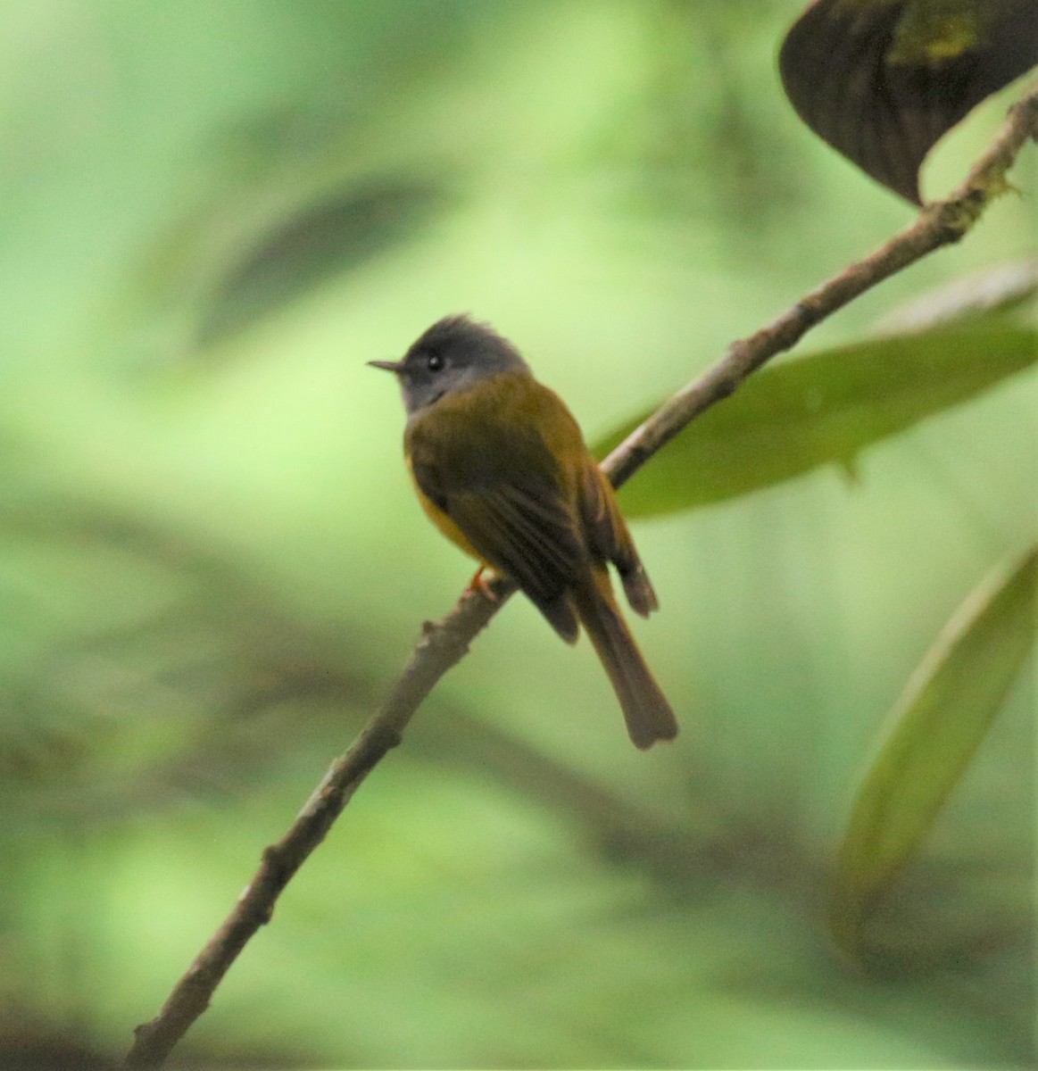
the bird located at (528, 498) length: 11 centimetres.
